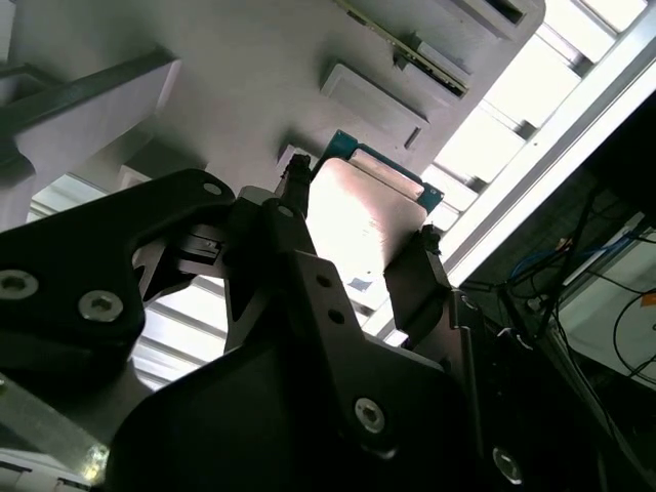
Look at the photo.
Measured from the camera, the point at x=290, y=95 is 21.3 cm away.
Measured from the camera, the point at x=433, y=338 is 10.9 cm away.
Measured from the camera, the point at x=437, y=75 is 18.5 cm away.
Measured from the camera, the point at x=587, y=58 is 20.7 cm away.
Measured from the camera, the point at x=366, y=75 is 20.6 cm away.
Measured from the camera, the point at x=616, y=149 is 103.8 cm away.
